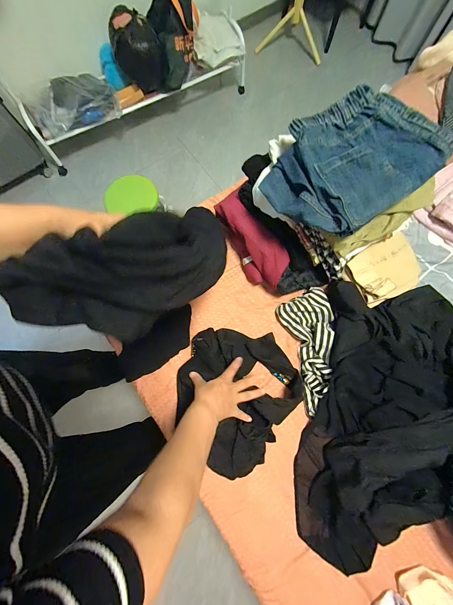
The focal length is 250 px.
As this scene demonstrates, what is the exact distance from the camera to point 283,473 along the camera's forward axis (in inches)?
23.84

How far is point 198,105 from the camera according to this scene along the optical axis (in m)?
1.59

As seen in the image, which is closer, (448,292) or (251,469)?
(251,469)

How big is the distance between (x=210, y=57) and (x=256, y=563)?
2.04 metres

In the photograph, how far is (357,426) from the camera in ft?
2.00

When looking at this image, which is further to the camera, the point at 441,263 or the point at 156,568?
the point at 441,263

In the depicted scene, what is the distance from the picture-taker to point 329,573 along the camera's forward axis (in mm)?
567

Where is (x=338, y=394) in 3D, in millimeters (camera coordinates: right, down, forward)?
(282, 232, 638)

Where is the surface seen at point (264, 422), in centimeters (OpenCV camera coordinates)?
(8.9, 28.4, 59.6)

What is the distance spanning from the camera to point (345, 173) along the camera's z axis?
50.4 centimetres

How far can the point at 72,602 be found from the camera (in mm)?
177

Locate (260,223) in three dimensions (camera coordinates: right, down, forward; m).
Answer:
(0.089, -0.208, 0.668)

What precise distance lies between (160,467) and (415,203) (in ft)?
2.36

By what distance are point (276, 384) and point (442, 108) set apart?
0.91 m

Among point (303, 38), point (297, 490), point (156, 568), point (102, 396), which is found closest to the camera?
point (156, 568)

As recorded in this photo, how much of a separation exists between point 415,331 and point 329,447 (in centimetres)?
35.8

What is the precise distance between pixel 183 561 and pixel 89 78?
7.805ft

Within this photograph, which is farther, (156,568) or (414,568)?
(414,568)

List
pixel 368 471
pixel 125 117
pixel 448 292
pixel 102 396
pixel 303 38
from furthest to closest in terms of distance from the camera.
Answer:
pixel 303 38, pixel 125 117, pixel 102 396, pixel 448 292, pixel 368 471

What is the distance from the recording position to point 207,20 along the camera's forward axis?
1.24 meters

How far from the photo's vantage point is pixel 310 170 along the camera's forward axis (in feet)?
1.63

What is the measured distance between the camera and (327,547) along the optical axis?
1.903 feet

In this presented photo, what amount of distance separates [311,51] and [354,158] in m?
1.90
